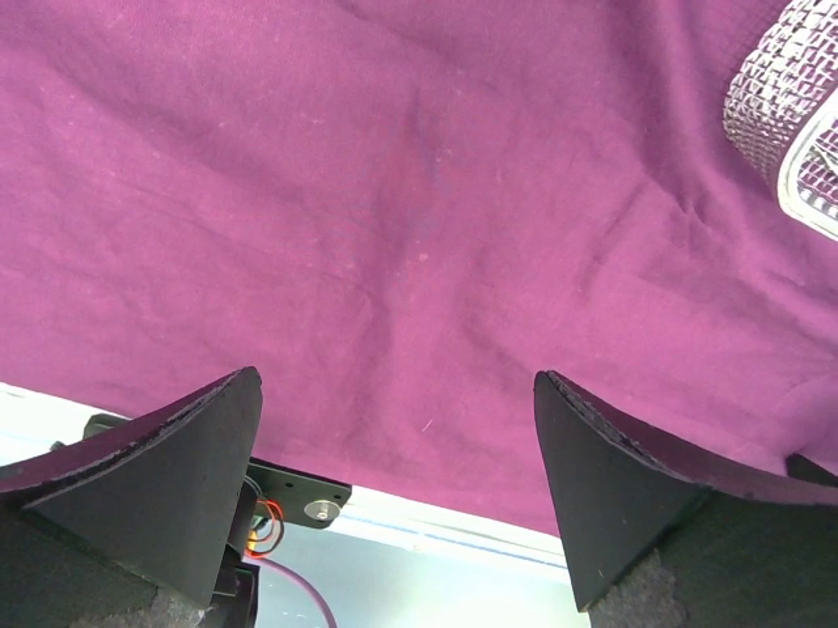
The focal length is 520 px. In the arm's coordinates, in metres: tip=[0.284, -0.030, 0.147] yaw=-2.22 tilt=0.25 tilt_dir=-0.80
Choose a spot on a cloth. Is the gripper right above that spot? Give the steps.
Cloth: pixel (400, 206)
Where the gripper would land: (400, 196)
Gap right in the image ≈ -0.001 m
Gap up in the image ≈ -0.006 m
Image right, in the arm's axes = (cos(yaw), sin(yaw)) = (cos(-2.22), sin(-2.22)) = (-0.605, -0.797)
Image up, in the arm's axes = (-sin(yaw), cos(yaw)) = (0.797, -0.605)
Move = gap right × image right + gap up × image up = -0.001 × (-0.605, -0.797) + (-0.006) × (0.797, -0.605) = (-0.004, 0.004) m
New position = tip + move = (0.284, -0.030) + (-0.004, 0.004) = (0.280, -0.026) m
Distance to move = √((-0.004)² + 0.004²) = 0.006 m
Lined up (within 0.02 m)? 0.006 < 0.02, so yes
